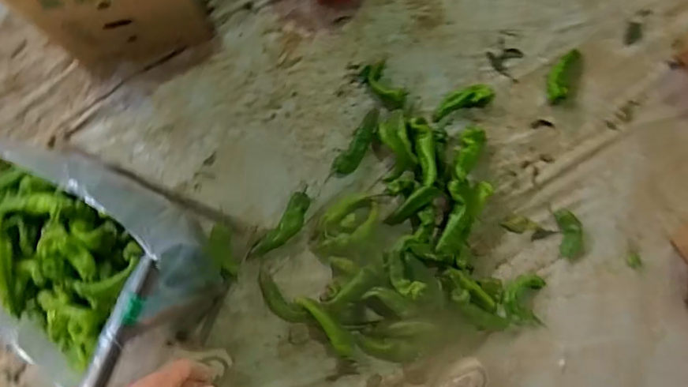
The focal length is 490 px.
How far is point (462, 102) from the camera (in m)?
1.222
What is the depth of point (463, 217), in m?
1.162
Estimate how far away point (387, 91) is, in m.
1.225
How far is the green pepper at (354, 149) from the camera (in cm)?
121.9
